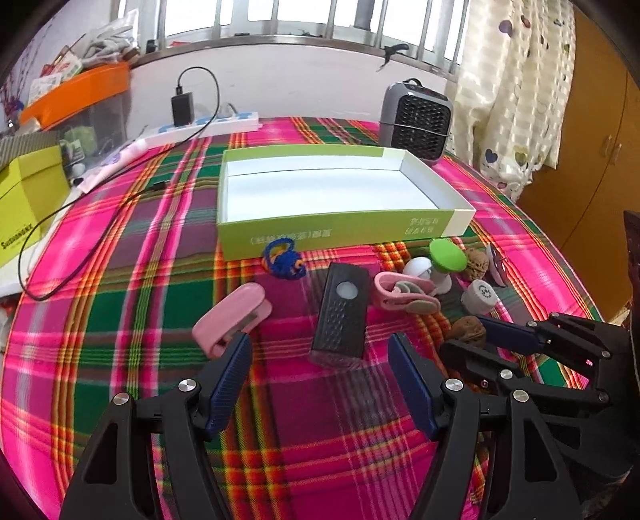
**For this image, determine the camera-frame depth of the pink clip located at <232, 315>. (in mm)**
Approximately 122 millimeters.

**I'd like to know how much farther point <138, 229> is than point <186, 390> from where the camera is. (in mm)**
Approximately 123 millimeters.

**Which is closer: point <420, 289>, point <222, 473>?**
Point <222, 473>.

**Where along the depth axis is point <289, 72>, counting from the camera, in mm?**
Approximately 449 millimeters.

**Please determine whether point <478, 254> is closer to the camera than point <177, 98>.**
Yes.

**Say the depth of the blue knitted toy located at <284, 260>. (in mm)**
Approximately 161 millimeters.

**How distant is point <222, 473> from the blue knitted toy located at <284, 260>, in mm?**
Approximately 134 millimeters.

